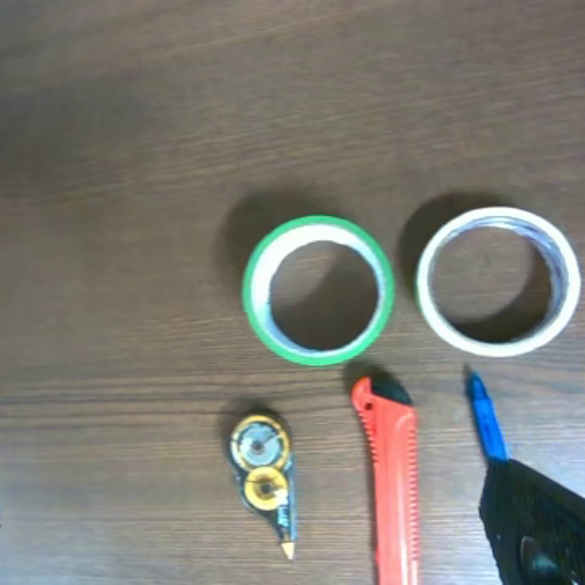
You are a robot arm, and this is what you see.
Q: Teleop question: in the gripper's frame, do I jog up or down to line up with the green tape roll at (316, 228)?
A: down
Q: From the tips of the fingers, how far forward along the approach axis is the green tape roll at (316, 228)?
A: approximately 0.236 meters
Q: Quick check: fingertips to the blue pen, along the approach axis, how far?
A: approximately 0.190 meters
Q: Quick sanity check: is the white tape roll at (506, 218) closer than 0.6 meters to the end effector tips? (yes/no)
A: yes
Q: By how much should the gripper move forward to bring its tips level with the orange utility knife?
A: approximately 0.202 meters
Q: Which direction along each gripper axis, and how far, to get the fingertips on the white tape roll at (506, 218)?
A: 0.159 meters right, 0.022 meters down and 0.240 meters forward
